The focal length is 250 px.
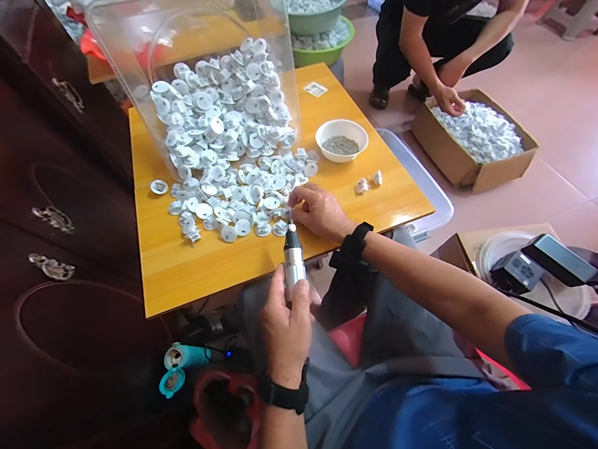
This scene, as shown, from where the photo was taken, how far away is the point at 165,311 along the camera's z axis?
45.5 centimetres

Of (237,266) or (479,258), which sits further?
(479,258)

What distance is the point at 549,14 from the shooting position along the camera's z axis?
1.445 m

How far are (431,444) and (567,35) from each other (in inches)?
87.01

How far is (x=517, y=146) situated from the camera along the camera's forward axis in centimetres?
102.5

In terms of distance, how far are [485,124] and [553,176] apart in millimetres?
361

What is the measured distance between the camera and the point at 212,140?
545mm

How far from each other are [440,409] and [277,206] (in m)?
0.409

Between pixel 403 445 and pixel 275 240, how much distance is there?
14.04 inches

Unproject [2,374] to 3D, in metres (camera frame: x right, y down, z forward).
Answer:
(-0.383, 0.193, 0.325)

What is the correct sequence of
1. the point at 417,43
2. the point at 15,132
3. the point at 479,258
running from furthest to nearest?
1. the point at 417,43
2. the point at 479,258
3. the point at 15,132

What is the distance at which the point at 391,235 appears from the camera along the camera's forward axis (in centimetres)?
53.6

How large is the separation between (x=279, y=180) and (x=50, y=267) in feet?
1.470

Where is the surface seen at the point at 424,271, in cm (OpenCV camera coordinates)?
(19.0, 7.1, 38.4)

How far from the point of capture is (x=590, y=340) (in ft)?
0.794

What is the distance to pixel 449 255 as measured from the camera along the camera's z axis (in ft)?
2.355

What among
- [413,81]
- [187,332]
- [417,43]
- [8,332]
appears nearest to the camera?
[8,332]

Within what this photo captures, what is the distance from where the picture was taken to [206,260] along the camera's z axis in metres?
0.496

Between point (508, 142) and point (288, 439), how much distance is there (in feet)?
4.125

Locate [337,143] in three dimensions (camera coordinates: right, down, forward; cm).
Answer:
(9.3, -19.5, 61.2)

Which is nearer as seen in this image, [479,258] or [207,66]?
[207,66]

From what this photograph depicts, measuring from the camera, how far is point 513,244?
66.9cm

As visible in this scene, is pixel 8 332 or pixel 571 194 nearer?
pixel 8 332
